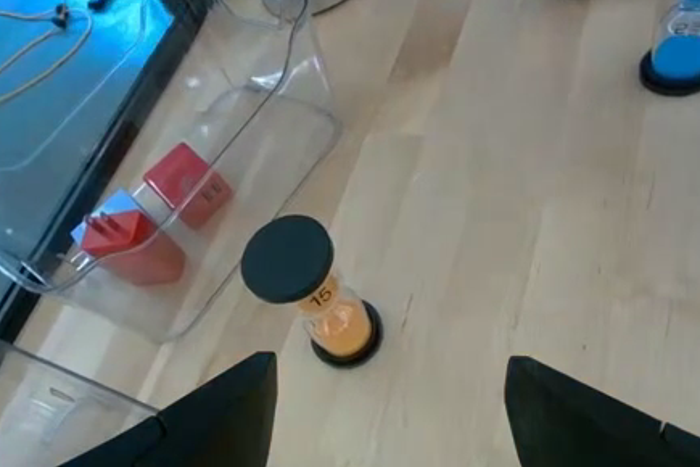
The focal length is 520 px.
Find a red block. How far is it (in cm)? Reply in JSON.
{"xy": [181, 169], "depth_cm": 41.4}
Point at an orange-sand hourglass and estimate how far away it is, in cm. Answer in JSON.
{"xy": [288, 271], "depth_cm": 24.5}
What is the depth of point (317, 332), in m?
0.284
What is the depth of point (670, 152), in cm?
32.0
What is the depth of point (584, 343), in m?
0.283
